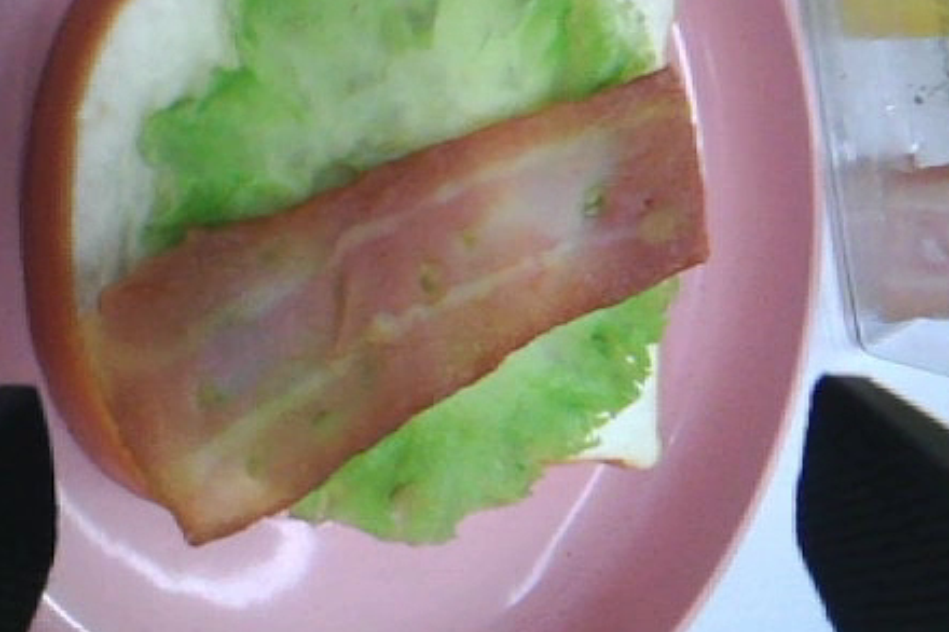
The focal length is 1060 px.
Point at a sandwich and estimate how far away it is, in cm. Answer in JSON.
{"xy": [365, 227], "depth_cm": 18.0}
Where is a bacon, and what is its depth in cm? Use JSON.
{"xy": [264, 350], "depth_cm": 16.8}
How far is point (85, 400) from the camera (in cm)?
16.5
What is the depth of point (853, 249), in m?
0.311
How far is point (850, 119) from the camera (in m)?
0.302
